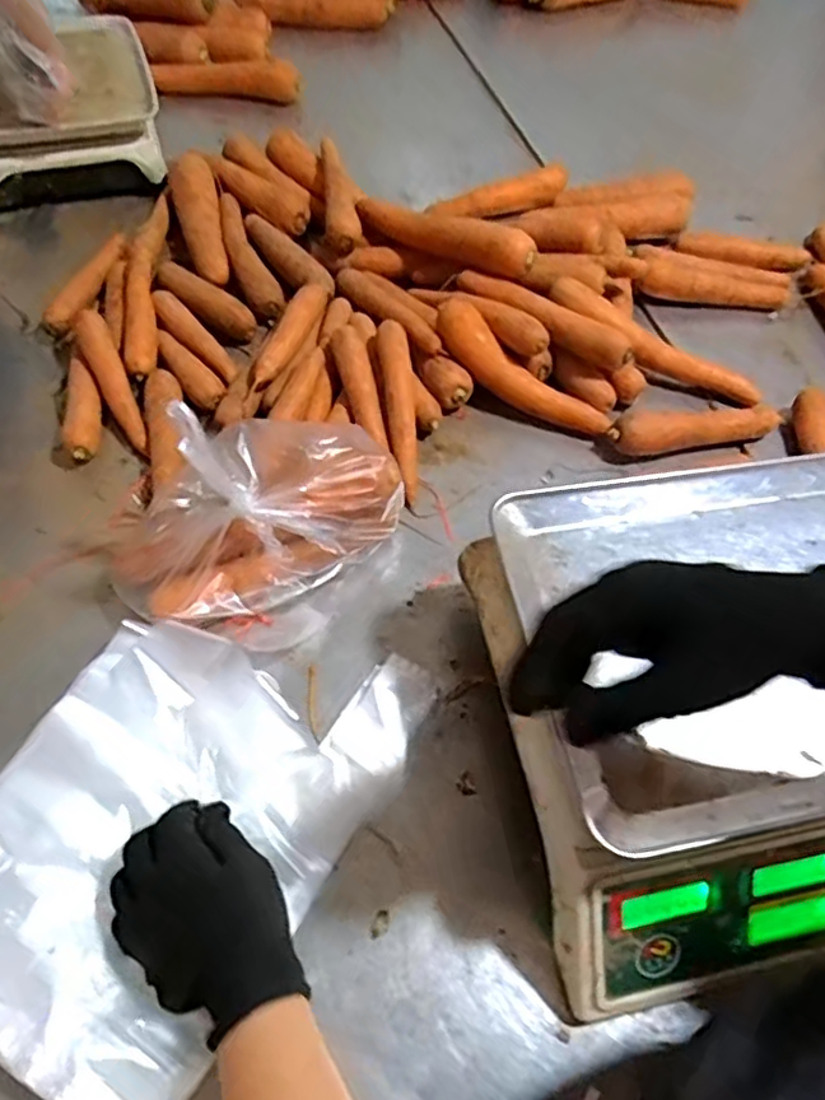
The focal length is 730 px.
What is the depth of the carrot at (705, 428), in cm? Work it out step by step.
Opposite edges: (612, 436), (779, 425)
Actual span: about 15.9 cm
Apparent span = sqrt((779 - 612)^2 + (436 - 425)^2) = 167 px
Depth = focal length * actual span / apparent span = 730 * 15.9 / 167 = 69.5 cm
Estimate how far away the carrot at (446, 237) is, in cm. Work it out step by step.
Opposite edges: (356, 208), (533, 260)
Actual span: about 19.7 cm
Apparent span = sqrt((533 - 356)^2 + (260 - 208)^2) = 184 px
Depth = focal length * actual span / apparent span = 730 * 19.7 / 184 = 78.2 cm
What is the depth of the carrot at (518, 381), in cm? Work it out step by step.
Opposite edges: (445, 299), (613, 437)
Actual span: about 21.1 cm
Apparent span = sqrt((613 - 445)^2 + (437 - 299)^2) = 217 px
Depth = focal length * actual span / apparent span = 730 * 21.1 / 217 = 71.0 cm
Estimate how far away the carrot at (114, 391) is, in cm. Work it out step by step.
Opposite edges: (83, 309), (142, 455)
Actual span: about 14.7 cm
Apparent span = sqrt((142 - 83)^2 + (455 - 309)^2) = 157 px
Depth = focal length * actual span / apparent span = 730 * 14.7 / 157 = 68.4 cm
